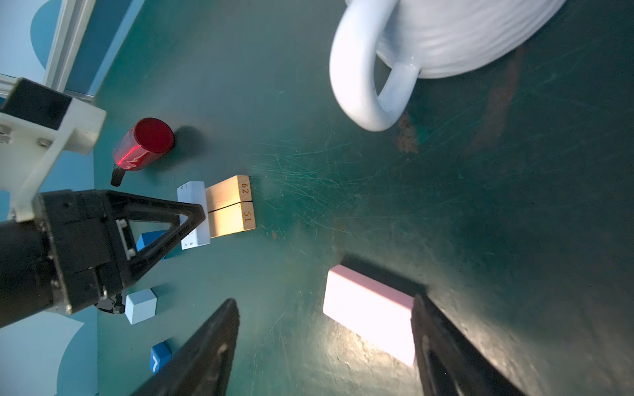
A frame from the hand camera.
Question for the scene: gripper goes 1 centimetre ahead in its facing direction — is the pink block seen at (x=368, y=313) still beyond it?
yes

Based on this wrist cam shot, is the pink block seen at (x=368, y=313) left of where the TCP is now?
no

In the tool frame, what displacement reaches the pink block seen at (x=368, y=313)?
right by 1.3 inches, down by 1.6 inches and forward by 1.0 inches

